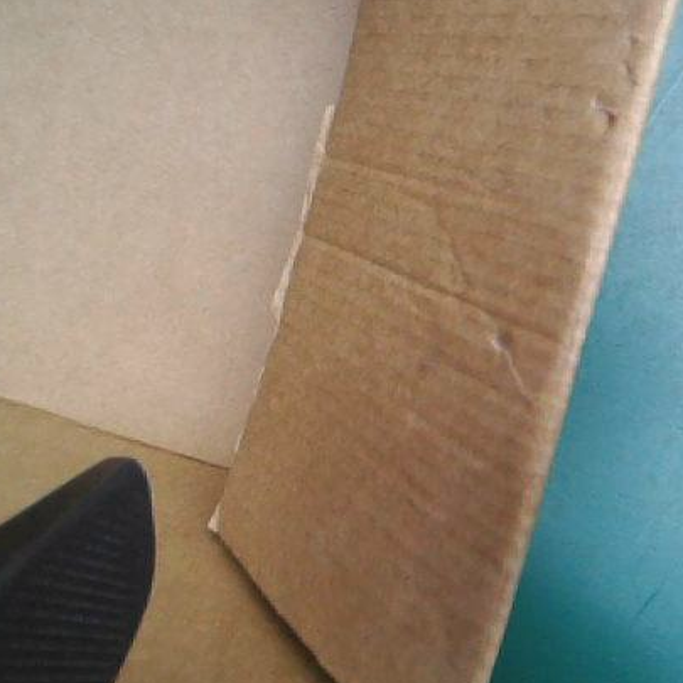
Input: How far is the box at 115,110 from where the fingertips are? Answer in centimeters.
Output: 19.2
